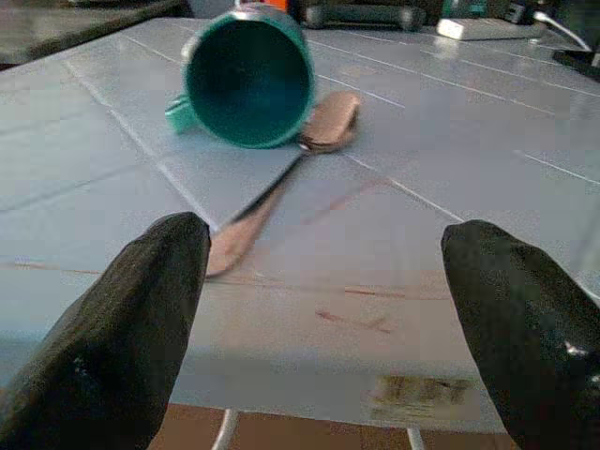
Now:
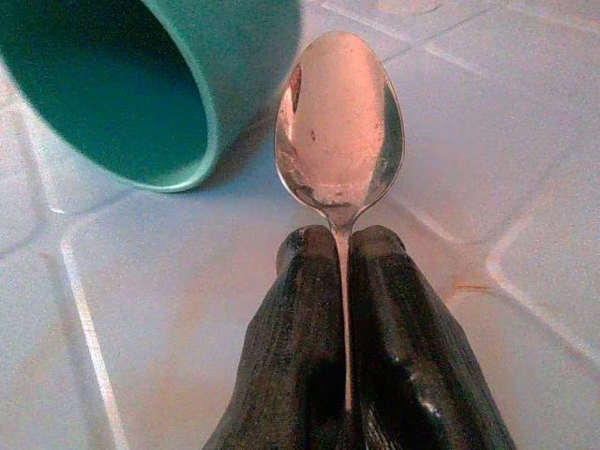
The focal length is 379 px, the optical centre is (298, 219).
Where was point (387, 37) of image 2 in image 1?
[344, 88]
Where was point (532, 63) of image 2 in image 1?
[429, 102]
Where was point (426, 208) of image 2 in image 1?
[361, 157]
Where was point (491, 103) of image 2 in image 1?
[402, 118]
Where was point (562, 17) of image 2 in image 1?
[451, 82]
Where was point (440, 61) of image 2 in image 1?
[375, 100]
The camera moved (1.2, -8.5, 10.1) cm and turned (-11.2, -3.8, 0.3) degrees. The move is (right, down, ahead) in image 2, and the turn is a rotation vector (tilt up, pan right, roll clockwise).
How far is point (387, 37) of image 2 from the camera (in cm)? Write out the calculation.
Match in image 1: (344, 88)
Lens distortion: small
Without the rotation = (344, 88) rotated by (11.2, 3.8, -0.3) degrees = (375, -5)
Shift in y = -5 - 37 = -42 px
Pixels from centre = -5 - 219 = -224 px
Depth = (focal length * move down - pixels from centre * move ahead) / shift = (379 * (-8.5) - (-224) * 10.1) / (-42) = (-3221.5 - (-2262.4)) / (-42) = -959.1 / (-42) = 22.8 cm
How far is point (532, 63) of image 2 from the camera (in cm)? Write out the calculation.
Match in image 1: (429, 102)
Lens distortion: small
Without the rotation = (429, 102) rotated by (11.2, 3.8, -0.3) degrees = (470, 9)
Shift in x = 470 - 532 = -62 px
Pixels from centre = 470 - 298 = 172 px
Depth = (focal length * move right - pixels from centre * move ahead) / shift = (379 * 1.2 - 172 * 10.1) / (-62) = (454.8 - 1737.2) / (-62) = -1282.4 / (-62) = 20.7 cm
